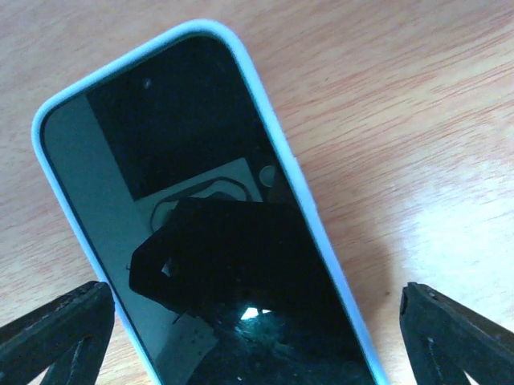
(1) how far ahead along the gripper direction is the phone at (170,164)
(Unit: mm)
Solution: approximately 20 mm
(2) Move the jaws to point at the phone at (170,164): how far each way (mm)?
Solution: 27 mm left and 36 mm up
